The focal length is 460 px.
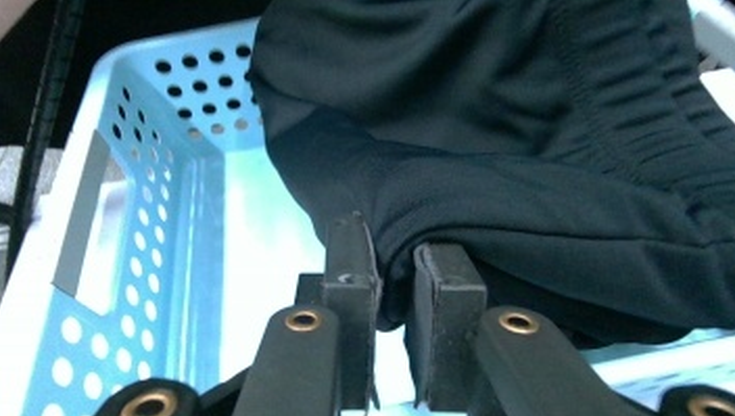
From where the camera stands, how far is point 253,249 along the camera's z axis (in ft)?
0.814

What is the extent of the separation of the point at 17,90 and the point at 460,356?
4.012 ft

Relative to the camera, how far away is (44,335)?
0.137 m

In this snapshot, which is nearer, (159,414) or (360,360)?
(159,414)

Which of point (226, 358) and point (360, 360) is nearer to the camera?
point (360, 360)

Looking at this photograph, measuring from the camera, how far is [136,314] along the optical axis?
191mm

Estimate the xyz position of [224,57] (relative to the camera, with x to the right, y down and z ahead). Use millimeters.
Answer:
(-78, -82, 244)

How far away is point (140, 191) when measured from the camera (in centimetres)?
22.1

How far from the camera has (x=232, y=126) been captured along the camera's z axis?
27.8 cm

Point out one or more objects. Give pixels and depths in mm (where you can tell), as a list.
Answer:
- garment [525, 122]
- basket [149, 153]: 239 mm

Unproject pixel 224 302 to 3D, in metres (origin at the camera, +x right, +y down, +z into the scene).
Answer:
(-0.074, 0.049, 0.229)

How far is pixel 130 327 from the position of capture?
0.604 ft

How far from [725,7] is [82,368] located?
304 mm

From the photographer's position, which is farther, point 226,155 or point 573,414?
point 226,155

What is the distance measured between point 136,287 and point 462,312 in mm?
174

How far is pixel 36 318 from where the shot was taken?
13.8 cm

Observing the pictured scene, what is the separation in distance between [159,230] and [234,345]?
73 millimetres

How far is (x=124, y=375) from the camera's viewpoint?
17.1 centimetres
